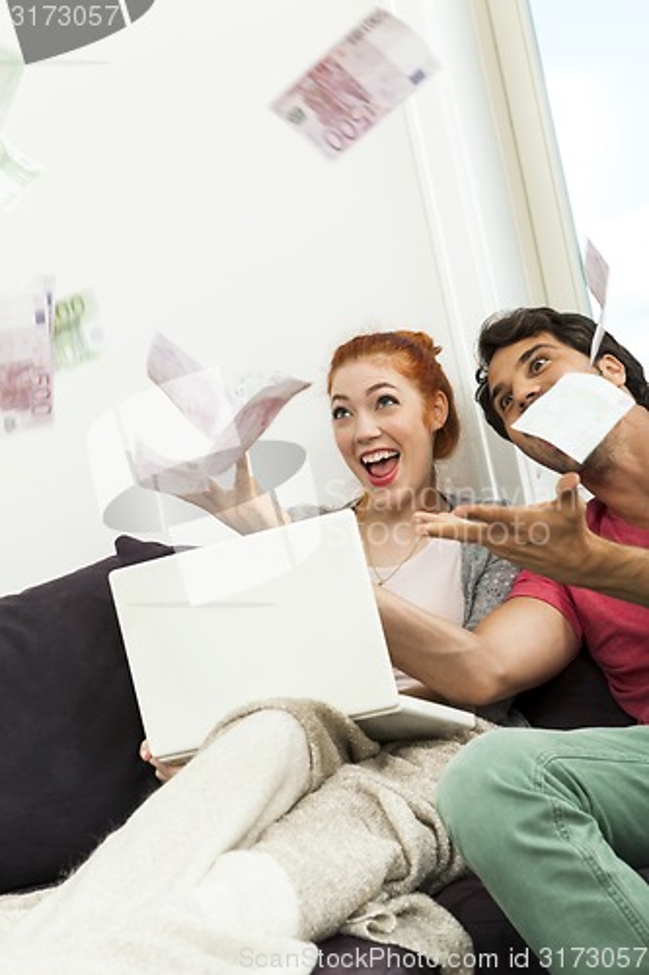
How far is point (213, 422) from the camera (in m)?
2.32
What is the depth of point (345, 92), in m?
2.45
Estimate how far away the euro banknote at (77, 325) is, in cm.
255.7
